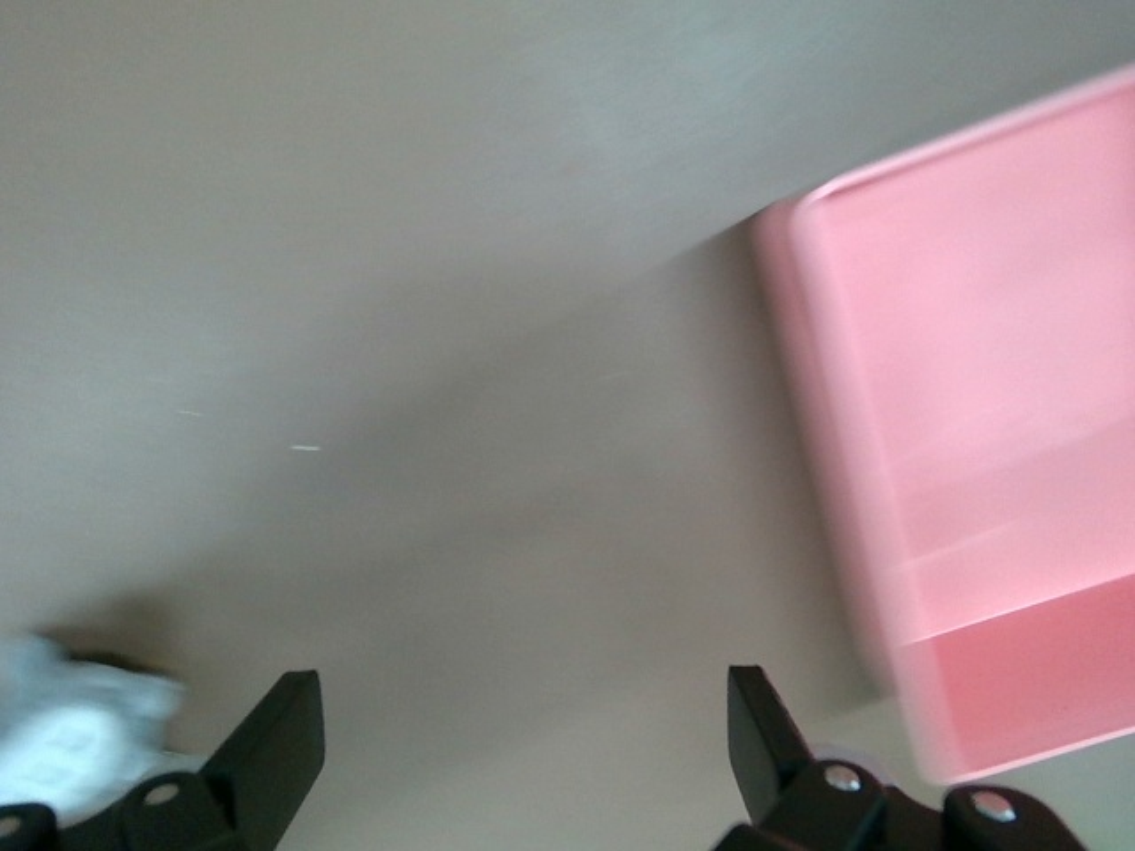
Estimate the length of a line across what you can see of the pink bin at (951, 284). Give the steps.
Actual size ≈ 33.5 cm
Opposite edges: (940, 141), (1100, 741)
Apparent size = √((1100 − 940)² + (741 − 141)²) = 621 px
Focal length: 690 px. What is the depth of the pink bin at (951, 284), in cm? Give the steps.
Distance from the camera = focal length × actual size ÷ apparent size = 690 × 33.5 ÷ 621 = 37.2 cm
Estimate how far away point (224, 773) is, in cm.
11.3
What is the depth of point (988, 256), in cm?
38.1
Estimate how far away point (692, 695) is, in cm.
46.5
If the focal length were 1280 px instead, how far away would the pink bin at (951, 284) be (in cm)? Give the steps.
Distance from the camera = focal length × actual size ÷ apparent size = 1280 × 33.5 ÷ 621 = 69.0 cm
